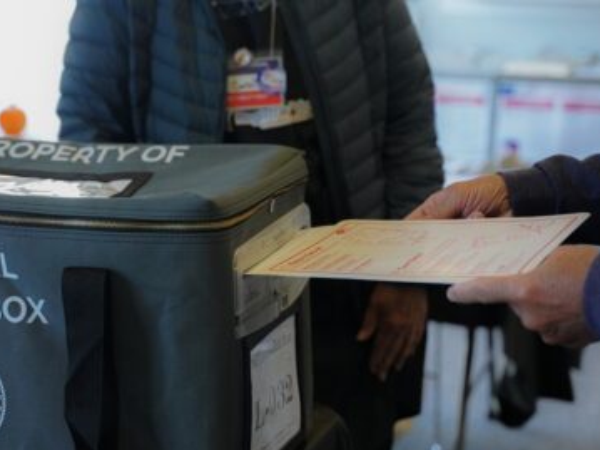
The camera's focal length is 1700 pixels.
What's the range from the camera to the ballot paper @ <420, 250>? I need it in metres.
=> 1.494 metres
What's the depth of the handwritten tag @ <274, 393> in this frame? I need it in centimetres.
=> 151.5 centimetres
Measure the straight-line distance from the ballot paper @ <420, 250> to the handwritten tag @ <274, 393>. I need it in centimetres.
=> 18.1 centimetres
